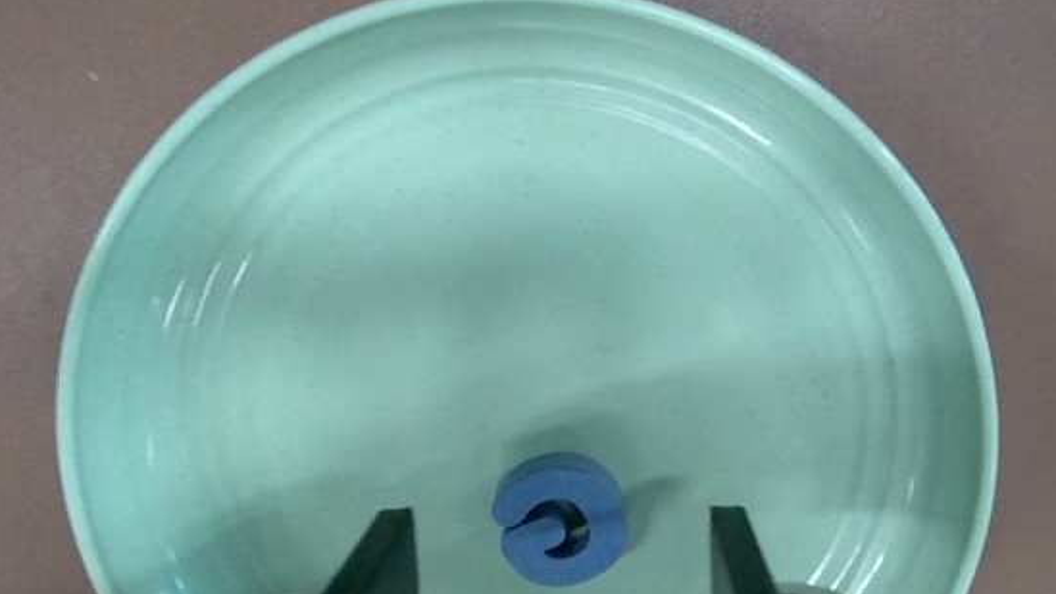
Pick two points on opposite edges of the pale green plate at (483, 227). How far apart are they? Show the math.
True size ≈ 18.8 cm
Edge pixels: (64, 354), (987, 354)
Size in pixels = 987 - 64 = 923 px
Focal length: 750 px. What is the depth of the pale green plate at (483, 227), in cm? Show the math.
Depth = focal length · true size / size in pixels = 750 · 18.8 / 923 = 15.3 cm
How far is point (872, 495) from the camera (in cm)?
17.4
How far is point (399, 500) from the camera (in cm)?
18.2
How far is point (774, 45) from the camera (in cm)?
16.5
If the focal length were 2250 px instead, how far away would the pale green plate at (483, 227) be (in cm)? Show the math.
Depth = focal length · true size / size in pixels = 2250 · 18.8 / 923 = 45.8 cm
